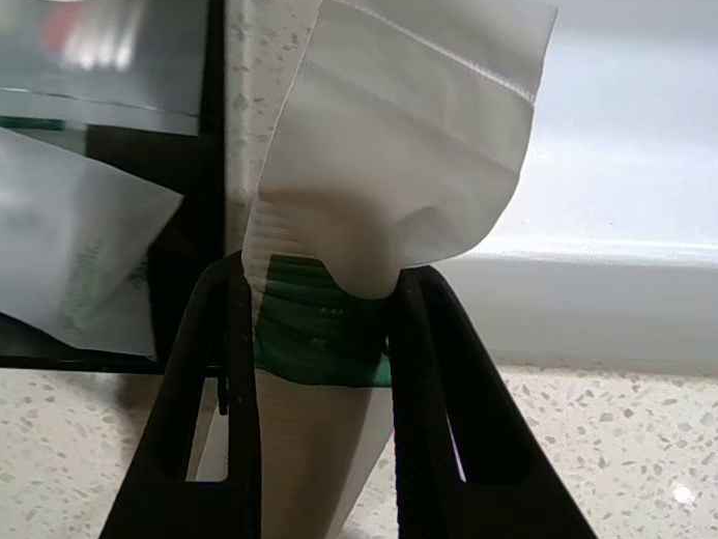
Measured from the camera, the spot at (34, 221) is 18.7 cm away.
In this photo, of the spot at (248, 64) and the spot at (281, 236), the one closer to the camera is the spot at (281, 236).
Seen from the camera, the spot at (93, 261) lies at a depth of 18.1 cm.
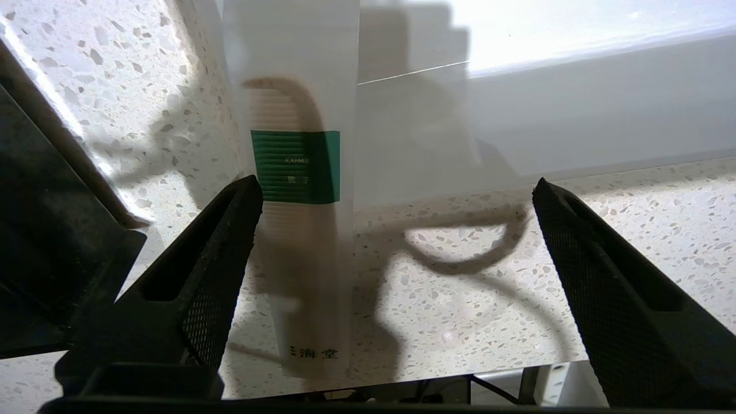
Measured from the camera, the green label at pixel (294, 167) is 13.2 cm away.
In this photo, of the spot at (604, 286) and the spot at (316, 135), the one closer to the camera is the spot at (604, 286).
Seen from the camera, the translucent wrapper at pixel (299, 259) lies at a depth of 15.8 cm.
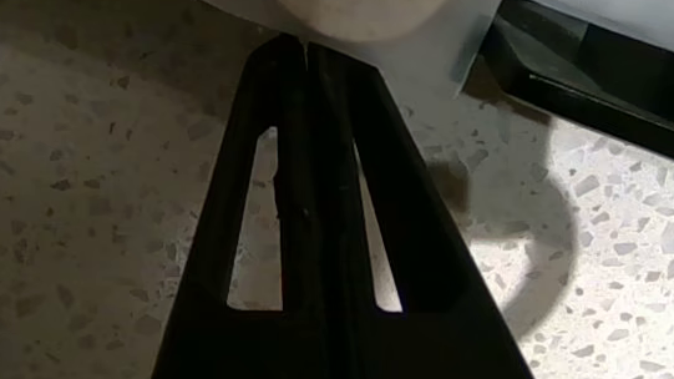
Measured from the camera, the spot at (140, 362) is 18.5 cm away.
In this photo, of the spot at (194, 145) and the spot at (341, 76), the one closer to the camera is the spot at (341, 76).
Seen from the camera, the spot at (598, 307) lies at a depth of 18.2 cm.
